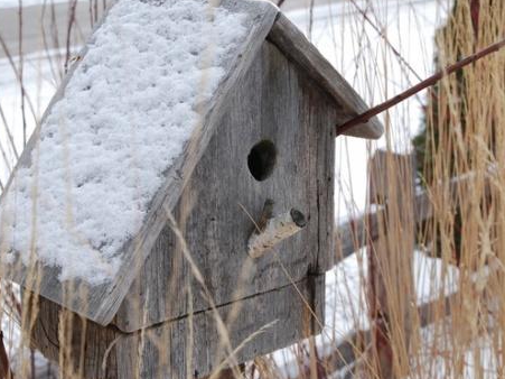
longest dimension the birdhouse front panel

approx. 26.3 centimeters

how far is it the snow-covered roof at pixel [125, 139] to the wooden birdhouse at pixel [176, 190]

approx. 7.8 centimeters

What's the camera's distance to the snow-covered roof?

approx. 115.8 centimeters

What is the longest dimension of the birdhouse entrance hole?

approx. 3.7 centimeters

